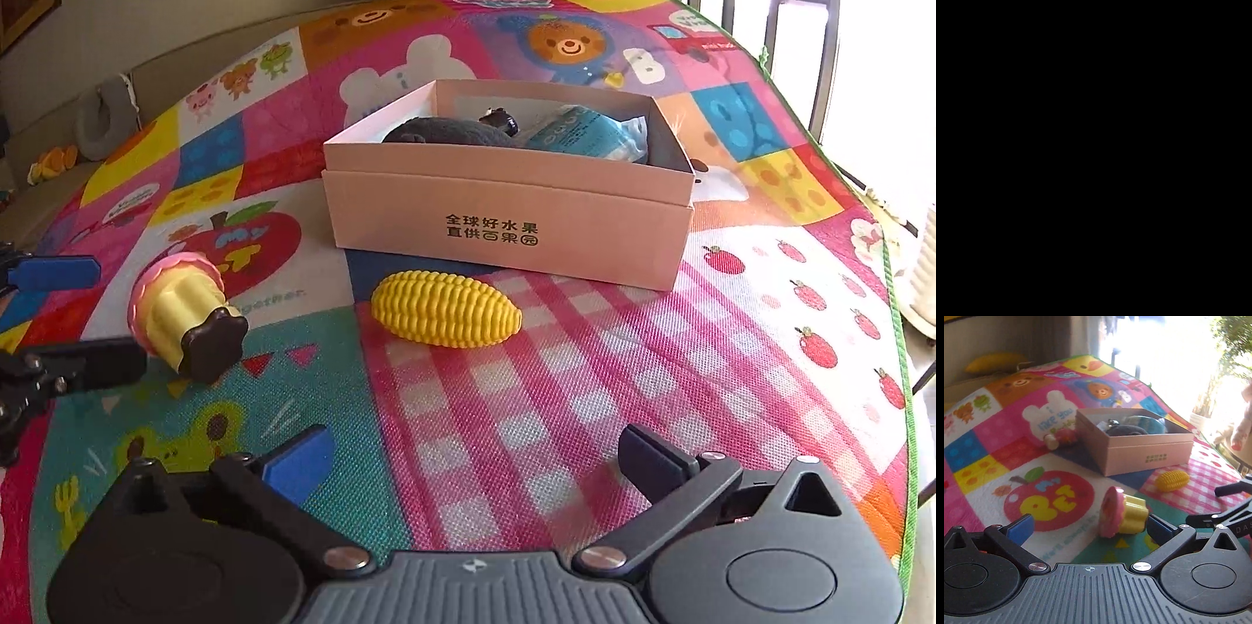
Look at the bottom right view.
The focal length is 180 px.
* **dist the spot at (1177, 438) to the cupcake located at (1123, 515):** 21.9 centimeters
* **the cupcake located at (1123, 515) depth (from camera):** 16.4 centimeters
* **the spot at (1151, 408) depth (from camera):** 61.1 centimeters
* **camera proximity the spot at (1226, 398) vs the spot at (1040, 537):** The spot at (1040, 537)
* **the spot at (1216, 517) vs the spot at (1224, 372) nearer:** The spot at (1216, 517)
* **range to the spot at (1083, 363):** 69.4 centimeters
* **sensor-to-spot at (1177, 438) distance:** 30.9 centimeters
